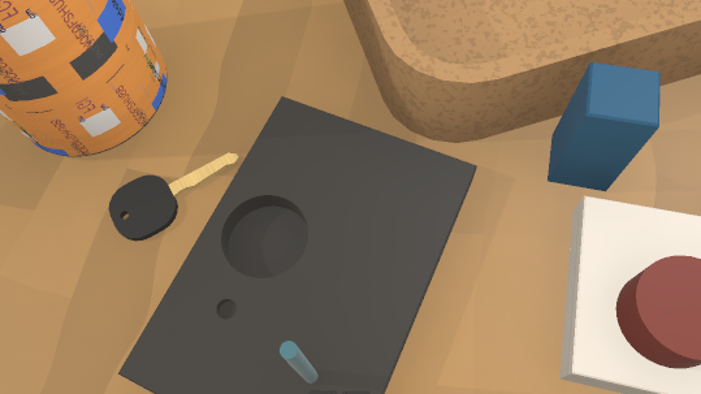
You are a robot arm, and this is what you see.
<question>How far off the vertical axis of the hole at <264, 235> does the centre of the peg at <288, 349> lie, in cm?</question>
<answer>5.7</answer>
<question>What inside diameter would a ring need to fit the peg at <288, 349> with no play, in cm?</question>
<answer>0.5</answer>
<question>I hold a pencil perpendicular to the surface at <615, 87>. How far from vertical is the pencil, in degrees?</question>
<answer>0</answer>
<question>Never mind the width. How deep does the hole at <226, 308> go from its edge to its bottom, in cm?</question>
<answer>0.4</answer>
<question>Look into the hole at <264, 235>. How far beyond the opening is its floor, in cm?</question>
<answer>1.1</answer>
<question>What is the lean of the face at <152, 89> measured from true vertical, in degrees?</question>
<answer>0</answer>
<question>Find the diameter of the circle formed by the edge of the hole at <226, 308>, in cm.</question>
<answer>0.8</answer>
